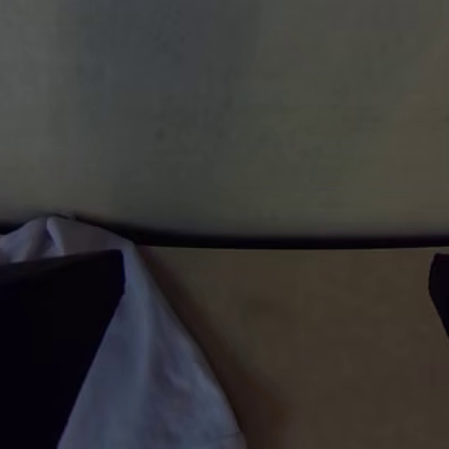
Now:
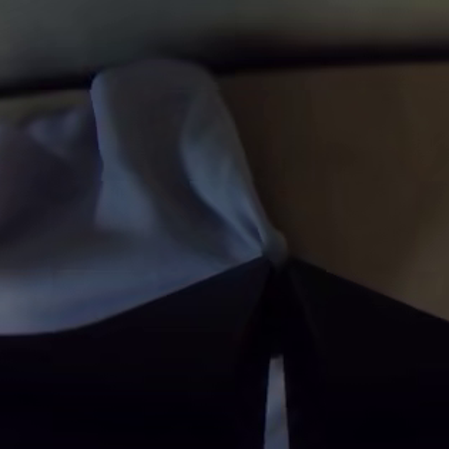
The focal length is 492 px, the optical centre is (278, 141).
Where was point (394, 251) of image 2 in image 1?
[295, 365]
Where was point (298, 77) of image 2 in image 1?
[245, 250]
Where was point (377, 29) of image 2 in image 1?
[299, 222]
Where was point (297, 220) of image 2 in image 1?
[234, 340]
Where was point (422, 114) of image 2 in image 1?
[324, 280]
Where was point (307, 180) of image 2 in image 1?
[243, 316]
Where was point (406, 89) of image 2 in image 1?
[316, 263]
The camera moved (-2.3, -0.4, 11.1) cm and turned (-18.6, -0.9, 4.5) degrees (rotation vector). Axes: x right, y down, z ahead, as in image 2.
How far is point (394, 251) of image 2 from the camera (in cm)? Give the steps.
In image 1: (295, 365)
Lens distortion: too large to triangulate
Depth by eye ≈ 17.8 cm
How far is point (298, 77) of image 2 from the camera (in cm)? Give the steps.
In image 1: (245, 250)
Lens distortion: small
With the camera's turn undone = (245, 250) rotated by (18.6, 0.9, -4.5) degrees = (256, 90)
Parallax in x = 256 - 298 = -42 px
Pixels from centre = 256 - 278 = -22 px
Depth = (focal length * move right - pixels from centre * move ahead) / parallax = (492 * (-2.3) - (-22) * 11.1) / (-42) = (-1131.6 - (-244.2)) / (-42) = -887.4 / (-42) = 21.1 cm
